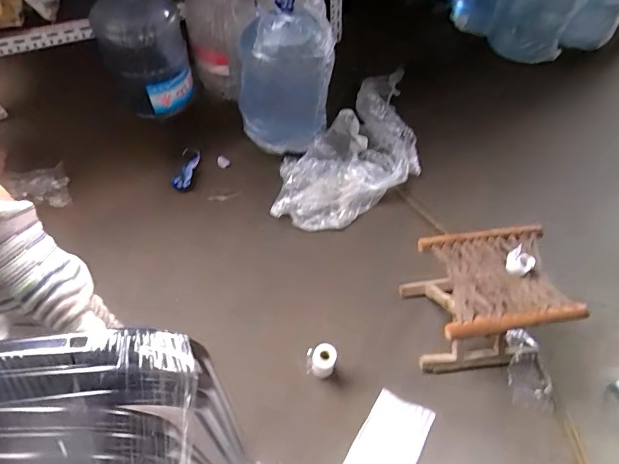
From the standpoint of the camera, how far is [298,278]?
1280 mm

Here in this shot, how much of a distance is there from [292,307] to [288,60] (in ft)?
2.236

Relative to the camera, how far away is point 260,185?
140.6 cm

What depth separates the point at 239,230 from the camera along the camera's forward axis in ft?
4.509

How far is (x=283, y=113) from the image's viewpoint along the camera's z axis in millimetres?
1260

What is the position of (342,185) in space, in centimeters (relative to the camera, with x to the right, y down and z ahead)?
(10.4, -14.6, 134.6)

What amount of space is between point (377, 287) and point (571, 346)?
49.6 centimetres

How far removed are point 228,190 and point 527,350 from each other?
3.202ft

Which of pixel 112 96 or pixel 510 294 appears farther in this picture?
pixel 112 96

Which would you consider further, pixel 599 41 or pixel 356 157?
pixel 599 41

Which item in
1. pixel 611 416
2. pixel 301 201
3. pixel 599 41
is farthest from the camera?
pixel 599 41

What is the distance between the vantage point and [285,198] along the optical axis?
128.8 centimetres

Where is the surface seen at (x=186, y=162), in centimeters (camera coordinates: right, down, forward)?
(-41.0, -23.3, 143.3)

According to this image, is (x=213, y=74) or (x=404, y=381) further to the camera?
(x=213, y=74)

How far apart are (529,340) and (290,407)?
622 mm

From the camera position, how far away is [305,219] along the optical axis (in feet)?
4.346

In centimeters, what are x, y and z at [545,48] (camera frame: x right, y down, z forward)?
(93.7, -72.6, 170.9)

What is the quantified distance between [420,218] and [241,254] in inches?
22.29

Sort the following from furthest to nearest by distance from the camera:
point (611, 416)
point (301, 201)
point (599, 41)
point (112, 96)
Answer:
point (599, 41)
point (112, 96)
point (301, 201)
point (611, 416)

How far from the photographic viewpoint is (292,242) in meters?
1.313

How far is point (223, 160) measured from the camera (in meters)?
1.458

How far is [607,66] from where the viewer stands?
1.823 meters

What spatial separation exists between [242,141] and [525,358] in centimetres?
108.9
